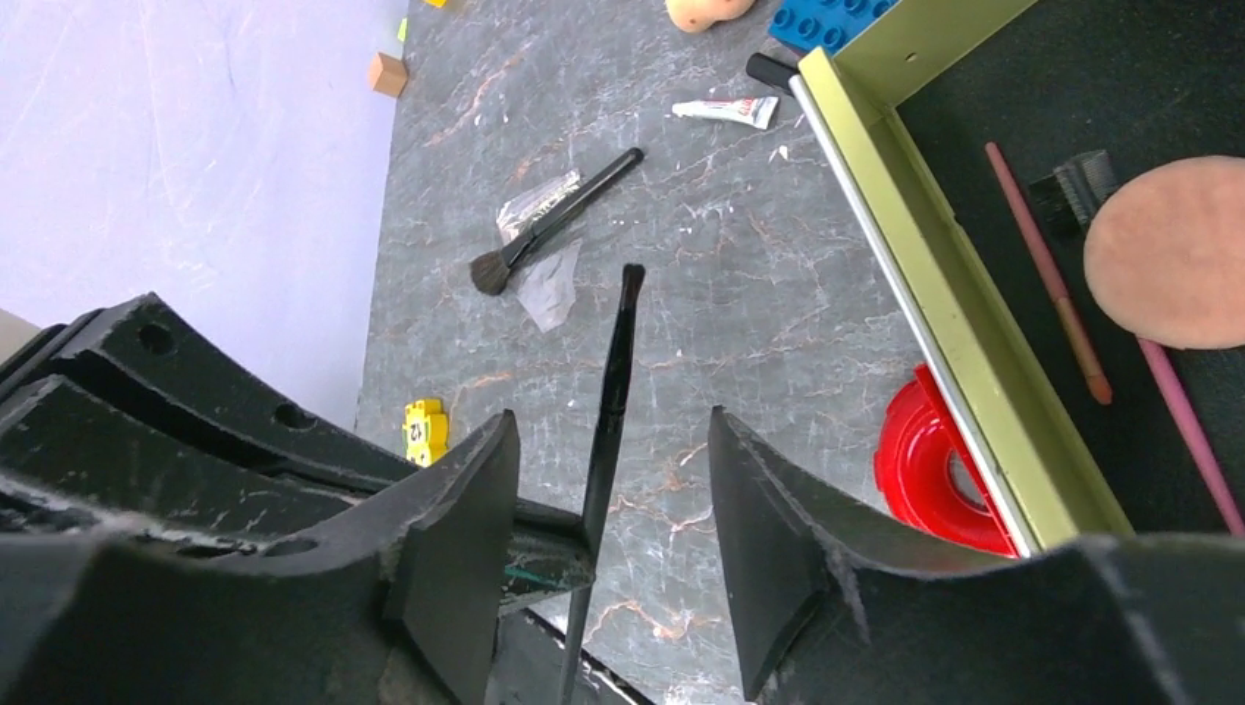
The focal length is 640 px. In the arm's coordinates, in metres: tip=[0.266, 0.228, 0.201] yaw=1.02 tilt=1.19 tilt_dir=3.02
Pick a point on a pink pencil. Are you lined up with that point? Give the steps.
Pink pencil: at (1100, 388)
Spot straight below the gripper: (913, 428)
Gap right in the picture ≈ 0.069 m
Gap up in the picture ≈ 0.013 m
Picture right, in the arm's axes = (cos(yaw), sin(yaw)) = (cos(1.02), sin(1.02)) = (0.523, 0.852)
Picture up, in the arm's axes = (-sin(yaw), cos(yaw)) = (-0.852, 0.523)
Move = gap right × picture right + gap up × picture up = 0.069 × (0.523, 0.852) + 0.013 × (-0.852, 0.523) = (0.025, 0.066) m
Target = tip + move = (0.266, 0.228) + (0.025, 0.066) = (0.291, 0.294) m
Distance to move = √(0.025² + 0.066²) = 0.071 m
Lined up (within 0.02 m)? 0.071 ≥ 0.02, so no
